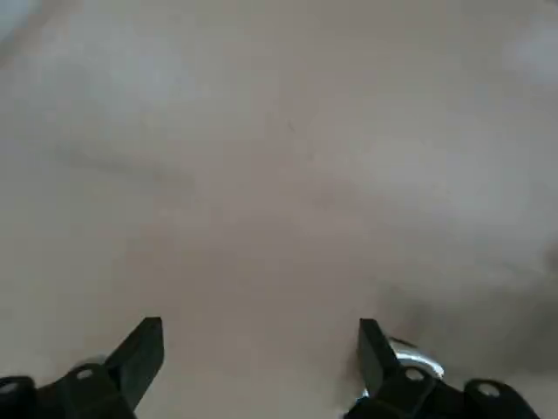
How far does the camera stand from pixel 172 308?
1.480 ft

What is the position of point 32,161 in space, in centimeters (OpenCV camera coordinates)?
(-30.2, -6.5, 40.9)

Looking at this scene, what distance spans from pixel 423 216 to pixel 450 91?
154 mm

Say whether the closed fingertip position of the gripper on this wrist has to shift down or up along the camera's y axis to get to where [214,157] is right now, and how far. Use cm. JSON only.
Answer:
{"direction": "up", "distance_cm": 12.0}

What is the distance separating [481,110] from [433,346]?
31.7 cm

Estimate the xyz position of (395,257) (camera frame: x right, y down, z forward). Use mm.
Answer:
(150, 56, 441)

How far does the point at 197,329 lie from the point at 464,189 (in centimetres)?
39.3

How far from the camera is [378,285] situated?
0.448 metres

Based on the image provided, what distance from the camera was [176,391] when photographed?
0.477m

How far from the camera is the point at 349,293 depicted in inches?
17.73

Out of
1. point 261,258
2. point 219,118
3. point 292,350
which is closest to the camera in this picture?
point 219,118

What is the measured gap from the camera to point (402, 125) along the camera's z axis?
15.98 inches

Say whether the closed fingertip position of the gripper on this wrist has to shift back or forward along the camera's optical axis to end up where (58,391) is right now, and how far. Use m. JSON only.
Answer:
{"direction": "back", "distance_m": 0.062}

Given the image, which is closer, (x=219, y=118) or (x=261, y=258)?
(x=219, y=118)

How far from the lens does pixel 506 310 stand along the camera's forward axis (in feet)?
1.505

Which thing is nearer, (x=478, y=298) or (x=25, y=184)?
(x=25, y=184)

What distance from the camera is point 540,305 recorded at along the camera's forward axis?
0.458 metres

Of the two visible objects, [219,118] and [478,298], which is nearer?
[219,118]

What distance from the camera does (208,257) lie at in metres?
0.437

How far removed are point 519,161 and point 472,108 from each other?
0.090 meters

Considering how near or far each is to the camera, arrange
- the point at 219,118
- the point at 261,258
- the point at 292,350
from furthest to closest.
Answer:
1. the point at 292,350
2. the point at 261,258
3. the point at 219,118

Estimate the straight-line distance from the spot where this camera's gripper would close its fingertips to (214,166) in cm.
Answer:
28.9

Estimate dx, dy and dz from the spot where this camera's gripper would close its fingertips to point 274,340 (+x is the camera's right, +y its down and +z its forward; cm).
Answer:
(0.0, 12.1, 30.7)

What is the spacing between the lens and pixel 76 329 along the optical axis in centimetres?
45.6

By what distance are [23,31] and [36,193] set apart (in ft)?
0.601

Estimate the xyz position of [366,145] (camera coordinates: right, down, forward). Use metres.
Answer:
(0.105, -0.084, 0.410)

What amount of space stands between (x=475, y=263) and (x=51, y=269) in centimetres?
55.7
